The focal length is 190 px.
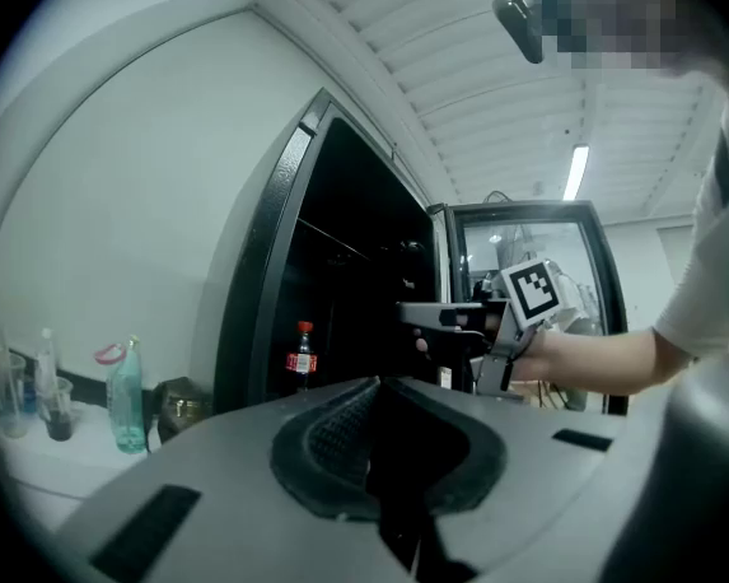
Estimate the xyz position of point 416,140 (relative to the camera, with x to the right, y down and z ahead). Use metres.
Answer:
(0.548, -1.631, 1.682)

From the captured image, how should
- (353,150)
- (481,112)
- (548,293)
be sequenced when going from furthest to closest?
1. (481,112)
2. (353,150)
3. (548,293)

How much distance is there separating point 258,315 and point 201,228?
63.4 cm

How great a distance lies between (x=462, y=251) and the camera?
38.7 cm

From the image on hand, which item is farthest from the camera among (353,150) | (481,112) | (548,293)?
(481,112)

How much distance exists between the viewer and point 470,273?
38.2cm

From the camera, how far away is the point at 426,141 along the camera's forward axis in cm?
180.1

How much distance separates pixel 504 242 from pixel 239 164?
0.93 meters

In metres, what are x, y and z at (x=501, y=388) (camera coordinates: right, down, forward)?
(0.151, 0.112, 0.174)

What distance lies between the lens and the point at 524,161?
1.70 meters

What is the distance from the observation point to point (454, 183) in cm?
244.7

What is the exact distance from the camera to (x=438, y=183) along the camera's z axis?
7.243ft

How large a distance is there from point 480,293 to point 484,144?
104.10 inches

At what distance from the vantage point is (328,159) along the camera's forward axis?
0.884 feet

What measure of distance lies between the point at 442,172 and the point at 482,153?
594mm

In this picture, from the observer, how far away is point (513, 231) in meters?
0.36

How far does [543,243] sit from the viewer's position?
0.33m

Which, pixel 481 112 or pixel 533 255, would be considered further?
pixel 481 112

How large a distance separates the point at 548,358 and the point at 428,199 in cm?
277.3

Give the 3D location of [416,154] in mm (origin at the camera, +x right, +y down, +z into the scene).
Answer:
(566, -1520, 1789)

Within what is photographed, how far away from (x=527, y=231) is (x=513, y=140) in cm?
243.6

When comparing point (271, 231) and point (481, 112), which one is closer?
point (271, 231)

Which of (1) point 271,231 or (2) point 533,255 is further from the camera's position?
(2) point 533,255
